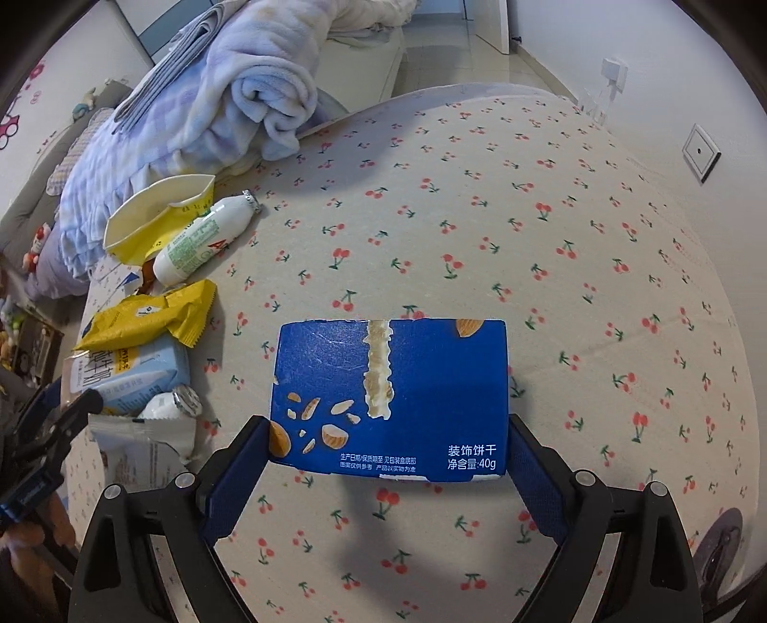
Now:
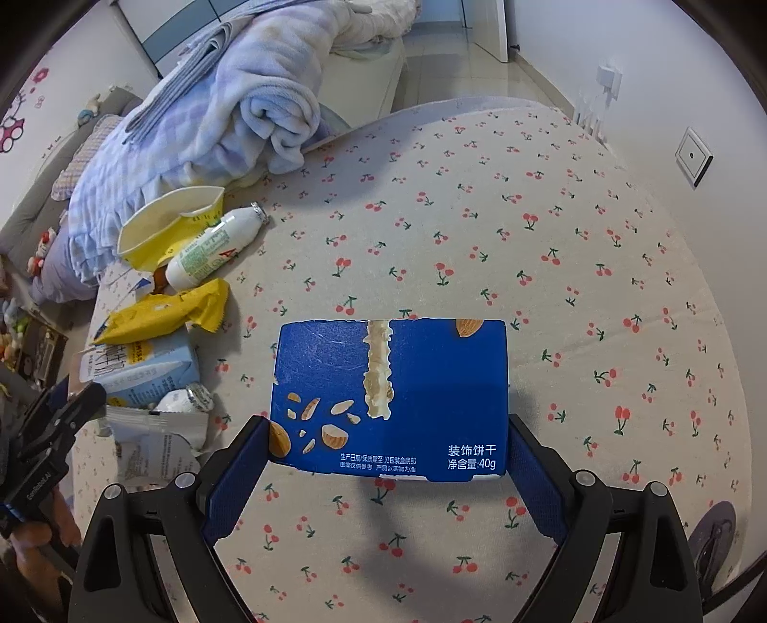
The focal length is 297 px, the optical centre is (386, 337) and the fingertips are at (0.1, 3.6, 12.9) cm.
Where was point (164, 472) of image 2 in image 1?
[152, 480]
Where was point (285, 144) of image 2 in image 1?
[279, 128]
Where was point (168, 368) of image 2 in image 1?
[154, 377]
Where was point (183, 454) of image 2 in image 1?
[171, 462]
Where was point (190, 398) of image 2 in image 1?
[177, 402]
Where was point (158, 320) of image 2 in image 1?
[138, 330]
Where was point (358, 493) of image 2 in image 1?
[357, 505]
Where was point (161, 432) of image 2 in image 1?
[147, 441]
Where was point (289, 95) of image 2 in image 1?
[283, 75]
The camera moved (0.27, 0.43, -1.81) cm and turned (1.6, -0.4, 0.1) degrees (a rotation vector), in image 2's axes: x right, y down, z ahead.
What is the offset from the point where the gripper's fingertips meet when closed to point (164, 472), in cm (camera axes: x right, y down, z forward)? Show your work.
In image 1: (152, 480)
Lens distortion: too large to triangulate
Estimated depth: about 15.6 cm
Right of the camera: about -16.4 cm
Down from the camera: about 10.0 cm
From the fingertips = (right, down, depth) - fingertips = (-16.4, 10.0, 15.6) - (0.1, 3.6, 12.9) = (-16.5, 6.4, 2.7) cm
Would the fingertips close on that exact spot? no
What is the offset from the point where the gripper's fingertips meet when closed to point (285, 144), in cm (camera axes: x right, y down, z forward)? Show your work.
In image 1: (279, 128)
Lens distortion: too large to triangulate
Estimated depth: about 21.9 cm
Right of the camera: about -9.2 cm
Down from the camera: about -17.7 cm
From the fingertips = (right, down, depth) - fingertips = (-9.2, -17.7, 21.9) - (0.1, 3.6, 12.9) = (-9.3, -21.3, 9.0) cm
Would the fingertips close on that exact spot? no
